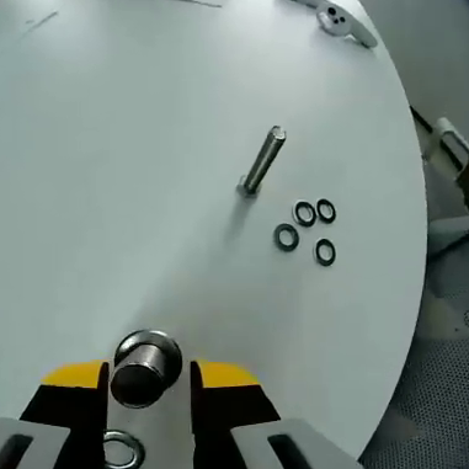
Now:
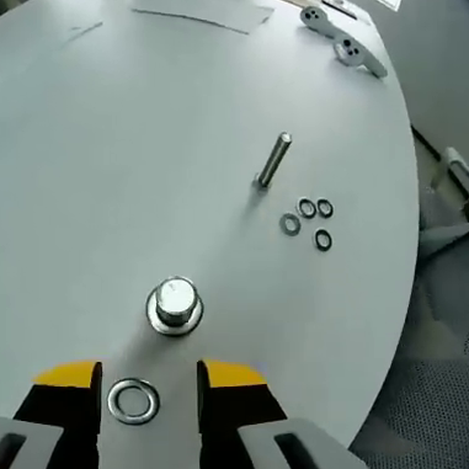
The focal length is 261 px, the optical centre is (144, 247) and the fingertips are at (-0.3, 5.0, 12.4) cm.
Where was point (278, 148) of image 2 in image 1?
[269, 145]
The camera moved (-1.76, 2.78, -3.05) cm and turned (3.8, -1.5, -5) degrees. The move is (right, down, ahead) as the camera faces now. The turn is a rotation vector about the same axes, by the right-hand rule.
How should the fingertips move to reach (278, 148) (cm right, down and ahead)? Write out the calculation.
Match in image 1: (269, 145)
Lens distortion: too large to triangulate
Estimated depth ≈ 15.1 cm
Right of the camera ≈ 9.1 cm
Down from the camera ≈ -6.7 cm
Offset = (right, down, depth) - fingertips = (9.1, -6.7, 15.1) - (-0.3, 5.0, 12.4) = (9.4, -11.7, 2.7) cm
Is that point where the fingertips would close? no
